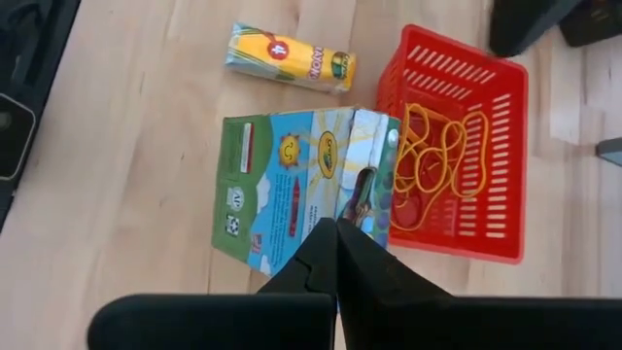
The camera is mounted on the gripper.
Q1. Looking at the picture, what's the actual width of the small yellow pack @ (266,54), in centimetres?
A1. Roughly 2.9 centimetres.

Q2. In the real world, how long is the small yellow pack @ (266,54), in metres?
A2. Probably 0.092 metres.

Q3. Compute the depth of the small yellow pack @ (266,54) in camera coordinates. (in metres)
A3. Approximately 0.221 metres.

